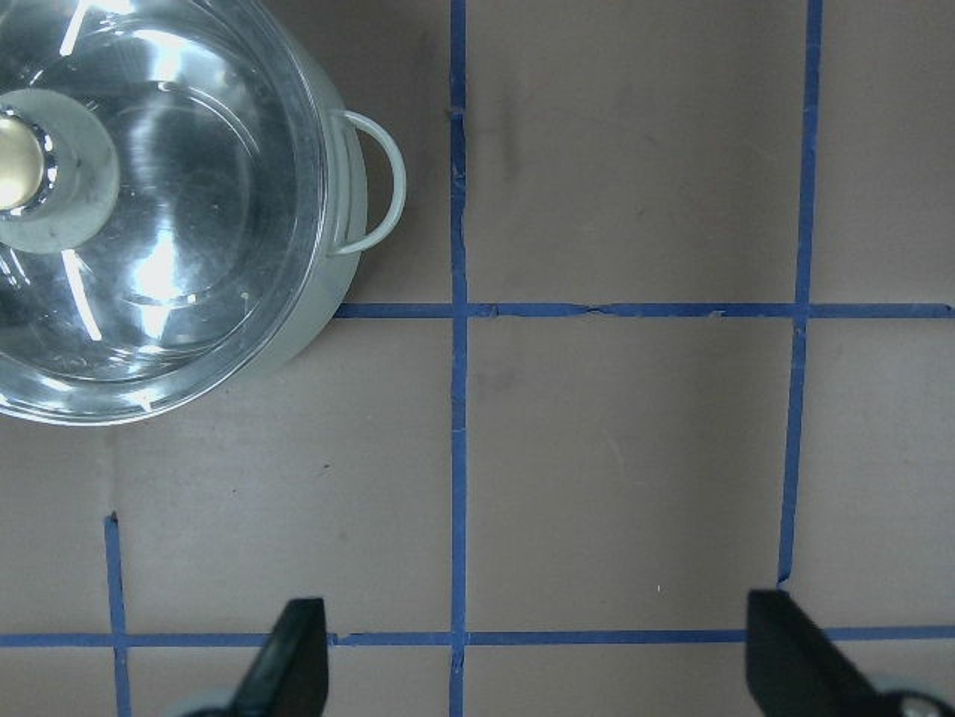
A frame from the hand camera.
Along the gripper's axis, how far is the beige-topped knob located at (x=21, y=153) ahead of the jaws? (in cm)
12.4

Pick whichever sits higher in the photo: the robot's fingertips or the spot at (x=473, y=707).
the robot's fingertips

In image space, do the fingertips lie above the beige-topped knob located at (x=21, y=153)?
no

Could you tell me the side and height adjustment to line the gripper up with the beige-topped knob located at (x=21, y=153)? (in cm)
19.4 left, then 12.9 up

